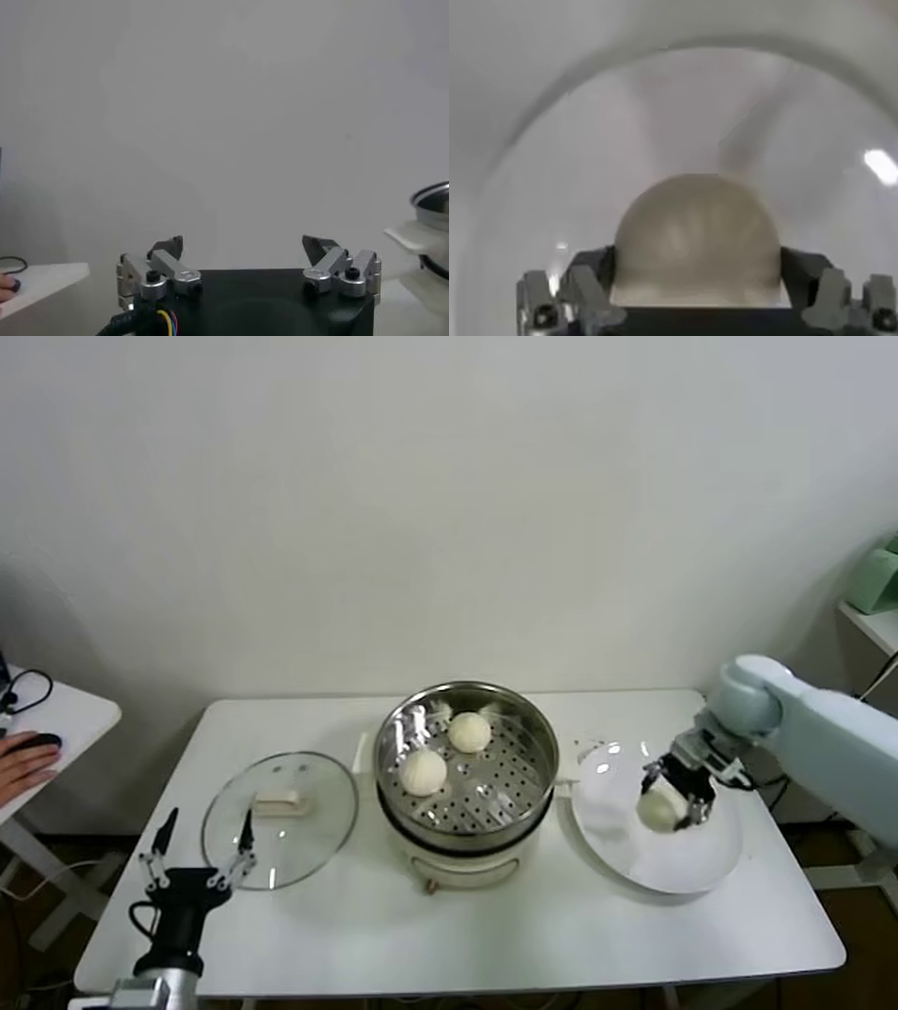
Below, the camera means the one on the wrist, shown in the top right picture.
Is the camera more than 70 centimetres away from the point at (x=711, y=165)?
no
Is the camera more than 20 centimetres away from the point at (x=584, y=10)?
yes
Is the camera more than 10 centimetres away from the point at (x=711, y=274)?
yes
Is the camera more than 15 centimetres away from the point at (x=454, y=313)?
yes
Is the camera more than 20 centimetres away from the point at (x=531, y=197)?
yes
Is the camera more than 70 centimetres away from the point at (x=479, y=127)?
no
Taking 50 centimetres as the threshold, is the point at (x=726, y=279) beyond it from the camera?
no
